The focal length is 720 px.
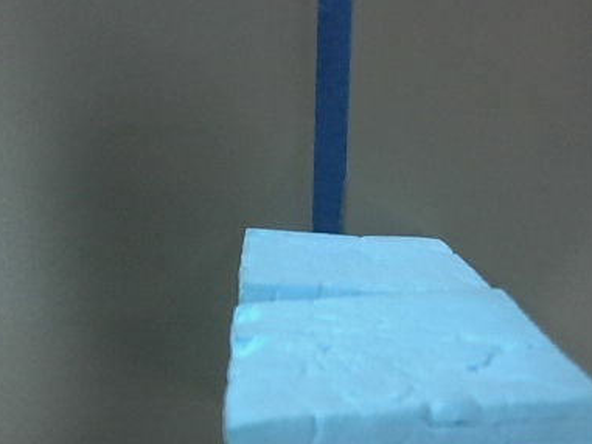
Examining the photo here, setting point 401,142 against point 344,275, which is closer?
point 344,275

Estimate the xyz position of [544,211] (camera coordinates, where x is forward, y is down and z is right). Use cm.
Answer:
(22.3, -0.3, 7.8)

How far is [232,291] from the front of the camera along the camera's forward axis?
0.23 meters

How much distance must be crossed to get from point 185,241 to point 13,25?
0.08 metres

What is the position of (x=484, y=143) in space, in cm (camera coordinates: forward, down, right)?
(21.8, -2.4, 5.7)

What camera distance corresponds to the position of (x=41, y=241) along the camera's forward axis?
223 mm

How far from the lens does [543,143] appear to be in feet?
0.72

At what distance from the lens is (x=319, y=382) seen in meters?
0.12

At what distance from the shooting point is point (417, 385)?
0.389ft

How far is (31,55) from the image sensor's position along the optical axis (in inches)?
8.35

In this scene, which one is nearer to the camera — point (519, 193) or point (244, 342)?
point (244, 342)

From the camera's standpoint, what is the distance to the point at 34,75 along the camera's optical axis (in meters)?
0.21

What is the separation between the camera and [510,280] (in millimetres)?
227

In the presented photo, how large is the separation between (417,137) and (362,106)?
0.063ft

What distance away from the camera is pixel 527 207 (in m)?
0.22

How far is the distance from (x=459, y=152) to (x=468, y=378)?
0.362 ft

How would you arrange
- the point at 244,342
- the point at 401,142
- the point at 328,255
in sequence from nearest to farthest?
the point at 244,342 → the point at 328,255 → the point at 401,142

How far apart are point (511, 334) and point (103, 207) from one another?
131 mm

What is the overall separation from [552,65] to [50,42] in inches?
5.81

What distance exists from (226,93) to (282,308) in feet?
0.27

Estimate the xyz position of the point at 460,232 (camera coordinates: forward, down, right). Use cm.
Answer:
(22.4, 0.3, 5.2)

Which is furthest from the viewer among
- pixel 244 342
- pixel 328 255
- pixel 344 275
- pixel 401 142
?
pixel 401 142

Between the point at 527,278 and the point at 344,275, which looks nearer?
the point at 344,275
